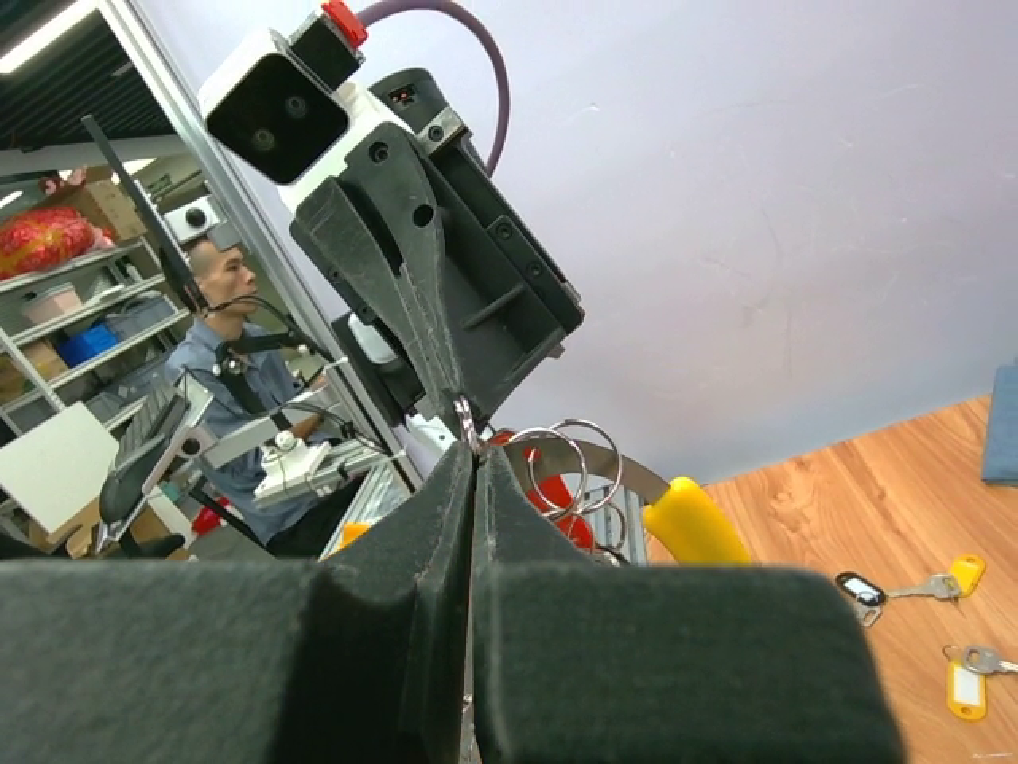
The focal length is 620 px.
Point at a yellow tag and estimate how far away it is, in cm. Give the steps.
Pixel: (966, 685)
Edge pixels: (967, 670), (967, 720)
Apparent size = 720 − 670 = 50 px
Physical size ≈ 3.5 cm
Distance = focal length × physical size ÷ apparent size = 620 × 3.5 ÷ 50 = 43.4 cm
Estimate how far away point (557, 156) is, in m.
0.715
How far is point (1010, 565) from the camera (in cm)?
51.3
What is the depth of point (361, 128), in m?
0.241
